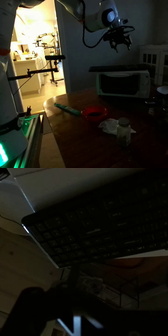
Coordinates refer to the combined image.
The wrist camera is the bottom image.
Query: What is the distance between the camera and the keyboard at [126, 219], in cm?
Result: Estimated at 26 cm.
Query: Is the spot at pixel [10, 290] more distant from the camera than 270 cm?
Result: no
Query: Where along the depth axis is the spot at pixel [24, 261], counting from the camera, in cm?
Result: The spot at pixel [24, 261] sits about 163 cm away.
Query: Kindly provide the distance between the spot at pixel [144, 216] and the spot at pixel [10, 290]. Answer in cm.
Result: roughly 146 cm
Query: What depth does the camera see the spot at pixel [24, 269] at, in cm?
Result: I'd say 160 cm.
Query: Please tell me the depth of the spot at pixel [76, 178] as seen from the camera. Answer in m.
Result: 0.25 m or so.
